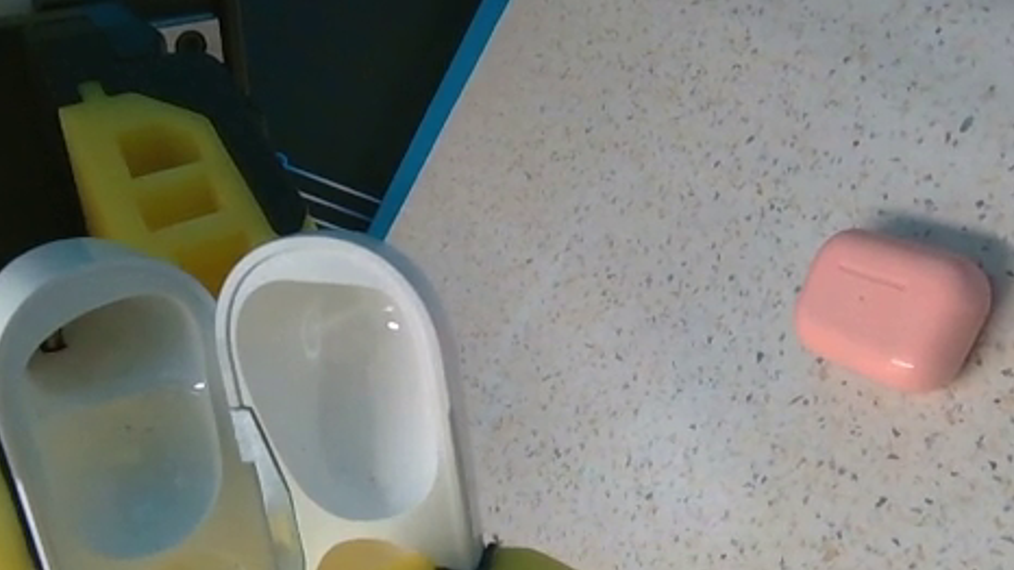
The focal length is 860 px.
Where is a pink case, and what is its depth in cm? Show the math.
Pixel: (888, 307)
Endpoints: (810, 273), (973, 341)
Apparent size = √((973 − 810)² + (341 − 273)²) = 177 px
Actual size ≈ 5.4 cm
Depth = focal length × actual size ÷ apparent size = 860 × 5.4 ÷ 177 = 26.2 cm
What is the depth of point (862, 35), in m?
0.324
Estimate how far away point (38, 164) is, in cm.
13.6
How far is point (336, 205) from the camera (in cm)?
74.2
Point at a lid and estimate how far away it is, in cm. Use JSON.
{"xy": [327, 338], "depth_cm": 8.6}
